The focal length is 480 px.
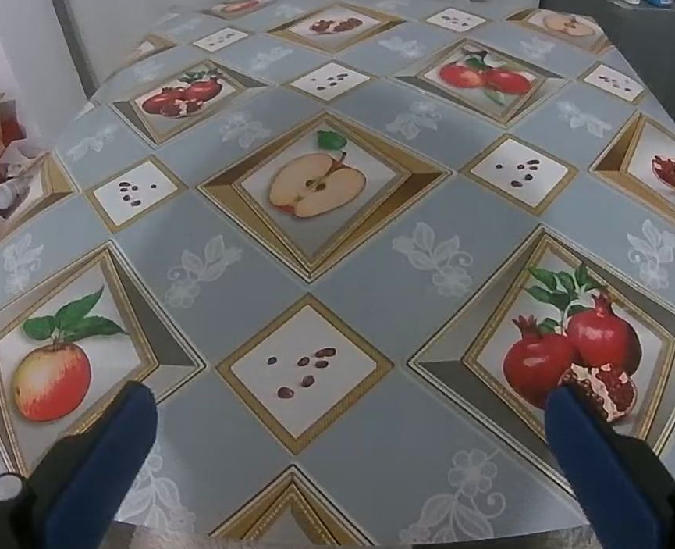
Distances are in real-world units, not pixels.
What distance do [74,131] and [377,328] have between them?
14.66 inches

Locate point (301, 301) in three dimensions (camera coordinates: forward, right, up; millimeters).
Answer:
(269, -20, -15)

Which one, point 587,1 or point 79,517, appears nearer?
point 79,517

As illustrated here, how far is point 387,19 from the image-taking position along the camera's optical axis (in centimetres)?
52.4

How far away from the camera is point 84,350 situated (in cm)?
25.6

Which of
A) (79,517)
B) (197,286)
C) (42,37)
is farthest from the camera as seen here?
(42,37)

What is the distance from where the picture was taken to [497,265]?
271 millimetres

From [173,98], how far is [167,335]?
28.4cm

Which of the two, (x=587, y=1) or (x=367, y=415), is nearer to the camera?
(x=367, y=415)

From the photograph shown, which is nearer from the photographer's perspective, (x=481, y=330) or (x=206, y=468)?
(x=206, y=468)

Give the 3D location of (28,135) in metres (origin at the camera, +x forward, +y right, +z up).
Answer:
(1.069, -0.842, 0.368)

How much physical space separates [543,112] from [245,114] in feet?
0.86

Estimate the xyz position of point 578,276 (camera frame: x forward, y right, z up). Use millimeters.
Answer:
(259, 142, -2)

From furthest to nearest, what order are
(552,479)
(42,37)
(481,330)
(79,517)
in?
(42,37), (481,330), (552,479), (79,517)

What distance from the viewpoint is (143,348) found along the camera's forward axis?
0.841 feet

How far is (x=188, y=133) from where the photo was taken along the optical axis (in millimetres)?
396

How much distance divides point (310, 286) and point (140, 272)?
113 mm

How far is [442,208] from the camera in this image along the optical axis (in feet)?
1.00

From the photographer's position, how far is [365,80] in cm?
42.4

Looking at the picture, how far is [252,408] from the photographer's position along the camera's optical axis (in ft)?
0.75

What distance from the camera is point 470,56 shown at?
1.450 ft

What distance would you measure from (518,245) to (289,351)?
15.0 centimetres

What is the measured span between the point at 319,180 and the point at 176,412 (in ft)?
0.61
